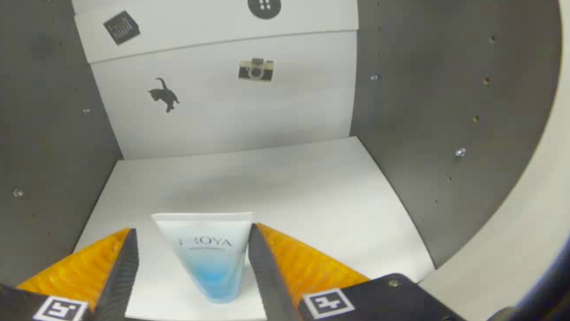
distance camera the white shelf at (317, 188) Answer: About 0.322 meters
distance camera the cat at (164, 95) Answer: About 0.335 meters
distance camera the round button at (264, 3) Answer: About 0.288 meters
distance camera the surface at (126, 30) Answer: About 0.269 meters
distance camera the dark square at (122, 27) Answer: About 0.266 meters
